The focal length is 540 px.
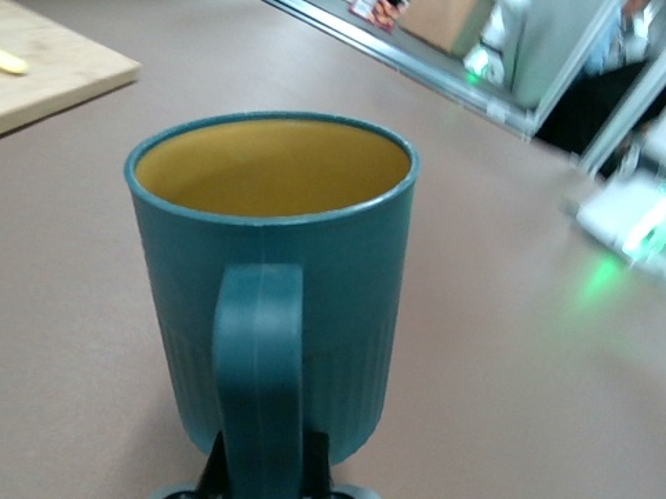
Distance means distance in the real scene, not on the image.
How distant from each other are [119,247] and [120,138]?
14.9 centimetres

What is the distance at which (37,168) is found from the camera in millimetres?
331

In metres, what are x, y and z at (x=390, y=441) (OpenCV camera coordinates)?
(0.029, 0.099, 0.273)

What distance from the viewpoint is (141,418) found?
21.7 centimetres

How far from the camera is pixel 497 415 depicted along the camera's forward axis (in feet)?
1.106

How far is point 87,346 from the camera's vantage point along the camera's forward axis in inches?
9.23

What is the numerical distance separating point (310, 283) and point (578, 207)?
1.012 m

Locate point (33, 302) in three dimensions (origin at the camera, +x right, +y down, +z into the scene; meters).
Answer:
(-0.140, 0.025, 0.240)

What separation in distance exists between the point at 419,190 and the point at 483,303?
0.734ft

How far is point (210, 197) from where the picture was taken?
16.0 cm

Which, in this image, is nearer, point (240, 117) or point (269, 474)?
point (269, 474)

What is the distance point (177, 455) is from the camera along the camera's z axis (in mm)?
211

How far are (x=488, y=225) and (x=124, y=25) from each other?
0.529 metres

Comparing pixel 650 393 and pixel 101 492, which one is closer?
pixel 101 492

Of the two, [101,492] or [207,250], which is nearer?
[207,250]

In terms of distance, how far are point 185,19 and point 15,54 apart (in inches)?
19.57

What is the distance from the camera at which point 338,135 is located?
16.5cm

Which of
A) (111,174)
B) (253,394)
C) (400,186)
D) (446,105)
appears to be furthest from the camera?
(446,105)

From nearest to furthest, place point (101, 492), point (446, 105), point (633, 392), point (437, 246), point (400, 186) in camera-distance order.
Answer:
point (400, 186) < point (101, 492) < point (633, 392) < point (437, 246) < point (446, 105)

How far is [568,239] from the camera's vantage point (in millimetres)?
785

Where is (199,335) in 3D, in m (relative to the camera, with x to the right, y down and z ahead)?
(-0.032, 0.020, 0.125)

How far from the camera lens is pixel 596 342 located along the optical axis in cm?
50.9
